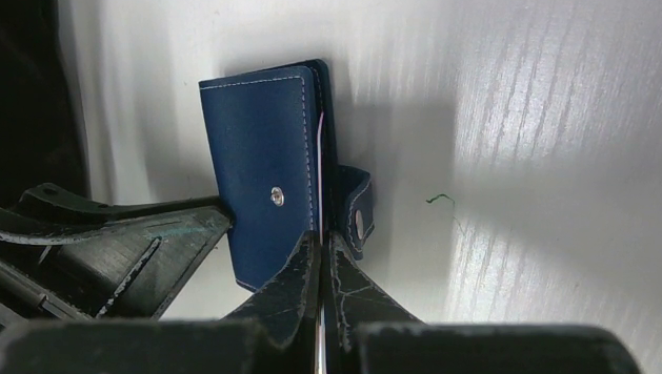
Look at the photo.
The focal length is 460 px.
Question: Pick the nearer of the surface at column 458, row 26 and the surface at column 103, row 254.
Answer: The surface at column 458, row 26

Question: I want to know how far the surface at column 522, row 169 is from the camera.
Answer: 5.4 in

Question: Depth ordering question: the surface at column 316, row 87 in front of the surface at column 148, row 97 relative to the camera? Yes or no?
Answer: Yes

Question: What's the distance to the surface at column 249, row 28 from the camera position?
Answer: 8.0 in

